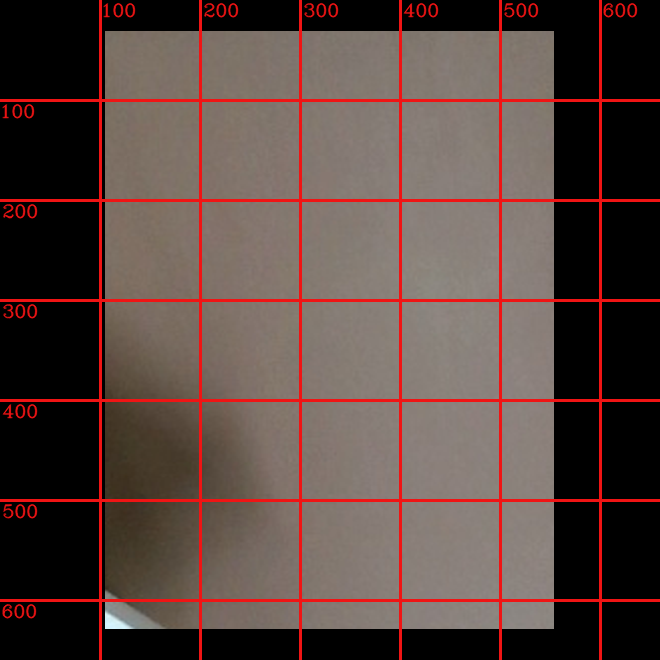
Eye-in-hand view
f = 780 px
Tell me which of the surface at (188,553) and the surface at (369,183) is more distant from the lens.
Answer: the surface at (188,553)
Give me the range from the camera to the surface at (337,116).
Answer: 48.1cm
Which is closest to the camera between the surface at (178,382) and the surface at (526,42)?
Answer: the surface at (526,42)
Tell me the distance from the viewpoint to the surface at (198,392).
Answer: 55.6cm
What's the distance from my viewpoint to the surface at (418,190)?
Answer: 50.3cm
